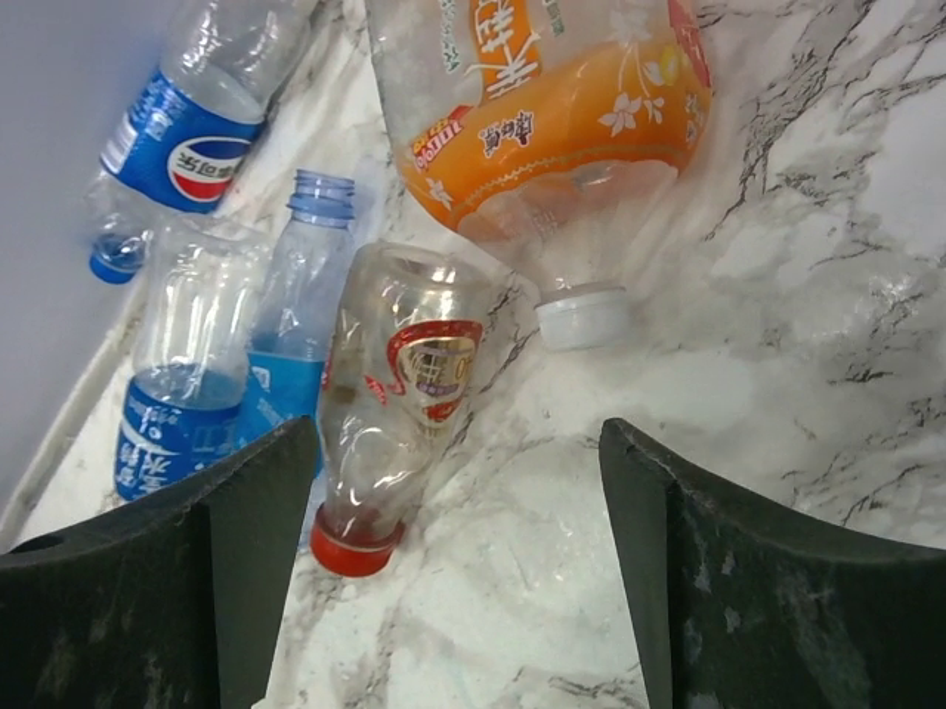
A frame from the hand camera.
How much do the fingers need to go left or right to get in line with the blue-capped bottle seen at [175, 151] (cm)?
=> 16.7 left
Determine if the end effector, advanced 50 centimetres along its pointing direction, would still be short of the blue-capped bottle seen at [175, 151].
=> No
